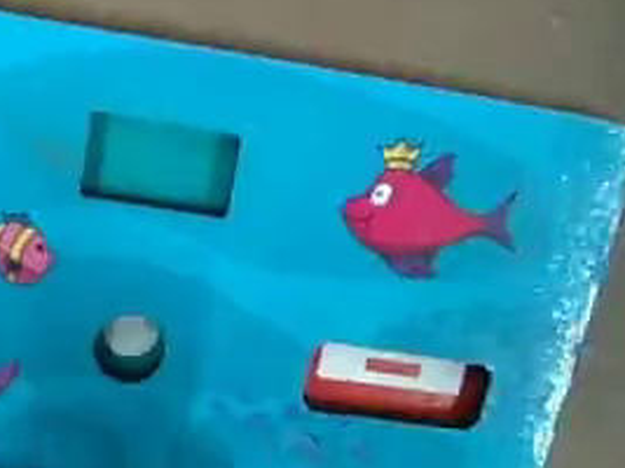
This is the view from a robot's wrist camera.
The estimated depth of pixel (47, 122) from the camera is 0.150 meters.
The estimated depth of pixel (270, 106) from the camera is 0.157 meters.
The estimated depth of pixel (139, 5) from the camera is 0.151 meters.
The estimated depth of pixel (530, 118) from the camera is 0.166 meters.
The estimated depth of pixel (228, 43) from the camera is 0.155 meters.
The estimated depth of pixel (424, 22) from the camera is 0.161 meters.
